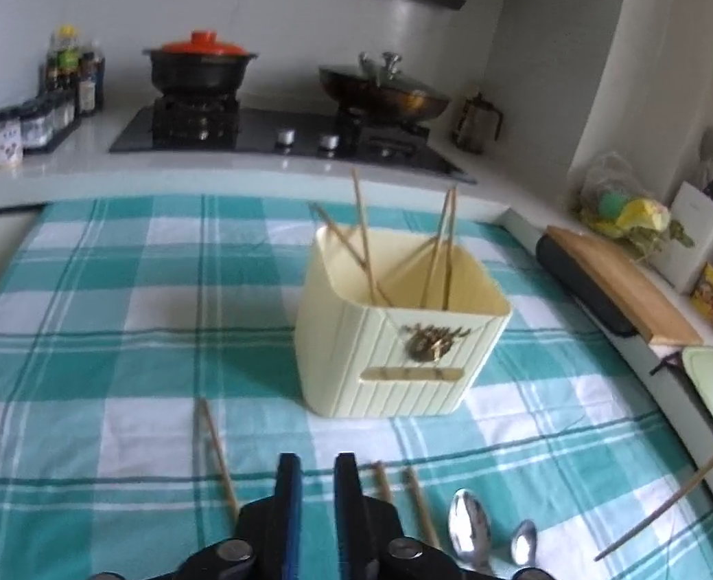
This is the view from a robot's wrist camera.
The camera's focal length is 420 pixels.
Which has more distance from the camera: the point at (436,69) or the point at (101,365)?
the point at (436,69)
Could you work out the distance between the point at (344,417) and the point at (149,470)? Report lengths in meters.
0.174m
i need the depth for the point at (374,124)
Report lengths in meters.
0.928m
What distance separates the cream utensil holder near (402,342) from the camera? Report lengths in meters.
0.321m
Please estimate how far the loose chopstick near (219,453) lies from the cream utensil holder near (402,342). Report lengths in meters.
0.168m
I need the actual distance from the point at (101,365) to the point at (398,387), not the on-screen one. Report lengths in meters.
0.275m
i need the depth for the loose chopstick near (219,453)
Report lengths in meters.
0.303m
